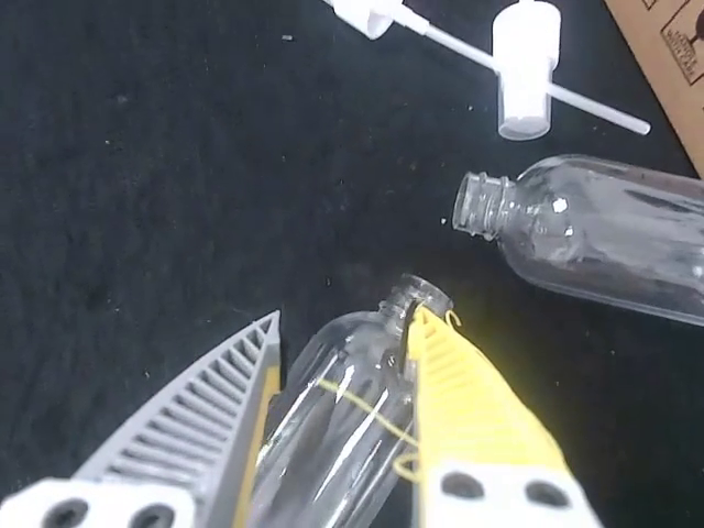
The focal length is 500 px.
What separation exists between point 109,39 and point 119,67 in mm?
15

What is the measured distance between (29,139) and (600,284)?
0.205 meters

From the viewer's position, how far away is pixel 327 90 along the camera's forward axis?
0.634 ft

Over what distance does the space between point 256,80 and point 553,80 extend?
11.5 centimetres

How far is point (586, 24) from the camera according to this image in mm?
200

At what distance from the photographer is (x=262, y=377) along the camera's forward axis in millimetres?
108

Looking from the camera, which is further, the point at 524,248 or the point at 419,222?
the point at 419,222

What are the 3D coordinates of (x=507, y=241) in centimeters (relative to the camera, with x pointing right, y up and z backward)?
(5.2, 0.4, -15.4)

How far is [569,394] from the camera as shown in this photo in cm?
16.5

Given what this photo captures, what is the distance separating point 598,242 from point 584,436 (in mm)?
66

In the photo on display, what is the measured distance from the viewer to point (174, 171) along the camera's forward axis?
18.6 centimetres

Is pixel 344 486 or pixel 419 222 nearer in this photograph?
pixel 344 486

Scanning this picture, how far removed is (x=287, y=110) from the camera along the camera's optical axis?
0.192 m

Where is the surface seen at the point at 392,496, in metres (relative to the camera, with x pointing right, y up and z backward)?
(0.017, -0.074, -0.155)

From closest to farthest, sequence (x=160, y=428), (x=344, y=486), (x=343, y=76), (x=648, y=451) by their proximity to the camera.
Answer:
(x=160, y=428), (x=344, y=486), (x=648, y=451), (x=343, y=76)

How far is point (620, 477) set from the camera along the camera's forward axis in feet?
0.518

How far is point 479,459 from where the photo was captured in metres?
0.084

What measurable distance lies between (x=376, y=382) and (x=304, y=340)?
0.125 ft

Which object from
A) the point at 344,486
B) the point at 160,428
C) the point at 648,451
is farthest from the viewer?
the point at 648,451

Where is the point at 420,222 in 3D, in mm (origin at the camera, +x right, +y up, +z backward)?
(30, 12, -180)

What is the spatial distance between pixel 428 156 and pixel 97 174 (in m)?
0.123

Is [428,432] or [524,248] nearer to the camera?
[428,432]

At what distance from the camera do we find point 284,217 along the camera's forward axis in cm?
18.1
